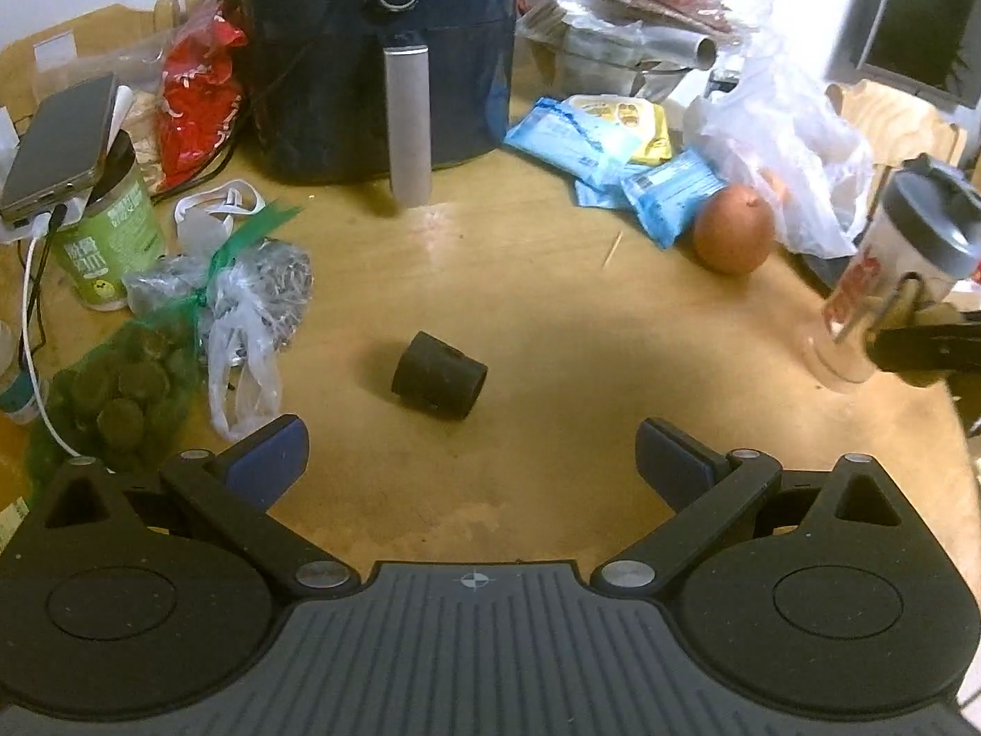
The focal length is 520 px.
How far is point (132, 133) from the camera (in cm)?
47.3
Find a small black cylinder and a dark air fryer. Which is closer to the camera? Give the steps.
Small black cylinder: at (438, 377), depth: about 29.5 cm
Dark air fryer: at (378, 28), depth: about 35.4 cm
Depths: 29.5 < 35.4
Answer: small black cylinder
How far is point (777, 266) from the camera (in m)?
0.45
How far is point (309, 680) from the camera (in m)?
0.04
